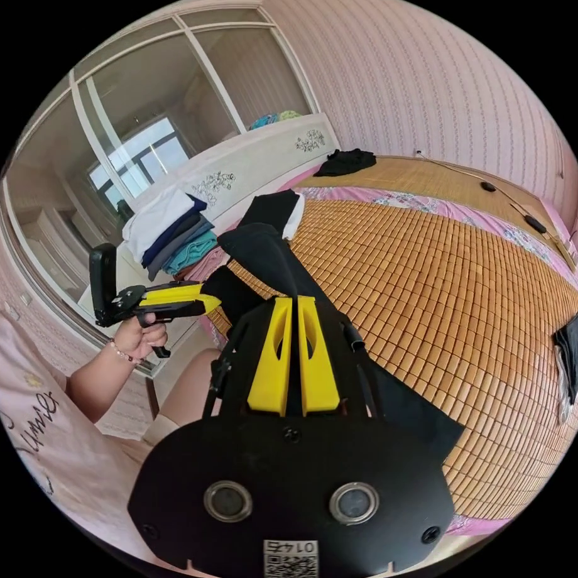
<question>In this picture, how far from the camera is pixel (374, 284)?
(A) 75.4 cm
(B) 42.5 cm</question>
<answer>B</answer>
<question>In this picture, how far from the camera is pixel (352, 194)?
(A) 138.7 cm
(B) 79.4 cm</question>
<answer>B</answer>
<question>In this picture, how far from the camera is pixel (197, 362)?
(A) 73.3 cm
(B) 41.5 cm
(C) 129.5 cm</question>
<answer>B</answer>
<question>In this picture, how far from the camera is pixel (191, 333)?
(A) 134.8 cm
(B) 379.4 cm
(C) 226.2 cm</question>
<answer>A</answer>
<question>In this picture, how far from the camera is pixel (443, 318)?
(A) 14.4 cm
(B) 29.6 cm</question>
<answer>B</answer>
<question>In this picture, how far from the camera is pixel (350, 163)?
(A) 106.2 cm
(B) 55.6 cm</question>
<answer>A</answer>
